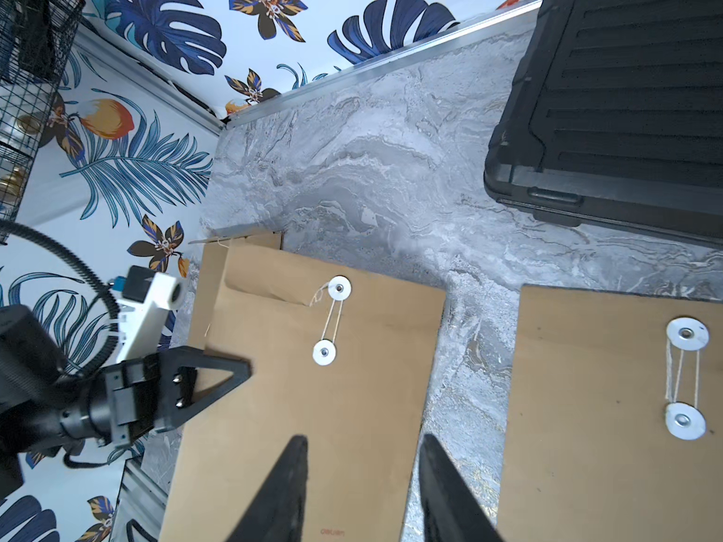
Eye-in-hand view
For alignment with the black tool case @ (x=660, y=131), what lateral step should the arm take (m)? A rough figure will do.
right by 0.22
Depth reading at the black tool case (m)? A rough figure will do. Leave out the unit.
0.23
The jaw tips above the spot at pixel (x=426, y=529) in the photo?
yes
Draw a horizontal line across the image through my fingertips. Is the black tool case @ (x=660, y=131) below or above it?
above
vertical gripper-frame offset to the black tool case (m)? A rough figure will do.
up by 0.07
